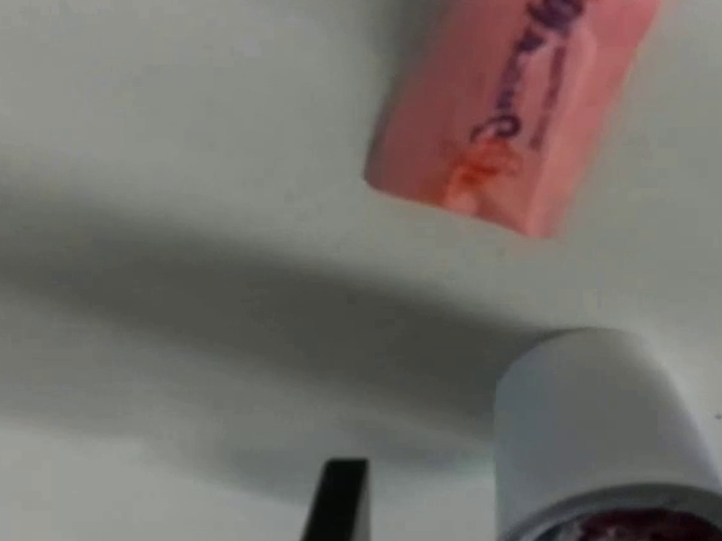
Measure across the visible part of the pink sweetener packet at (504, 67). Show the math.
Actual size: about 2.9 cm
Edges: (428, 33), (608, 115)
Size in the image = sqrt((608 - 428)^2 + (115 - 33)^2) = 198 px
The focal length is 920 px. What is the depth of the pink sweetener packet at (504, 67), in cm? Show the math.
Depth = focal length * actual size / size in the image = 920 * 2.9 / 198 = 13.5 cm
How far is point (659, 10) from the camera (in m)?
0.134
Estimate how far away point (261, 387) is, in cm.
18.2
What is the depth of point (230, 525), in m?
0.212
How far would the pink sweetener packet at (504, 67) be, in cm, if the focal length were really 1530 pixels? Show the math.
Depth = focal length * actual size / size in the image = 1530 * 2.9 / 198 = 22.4 cm
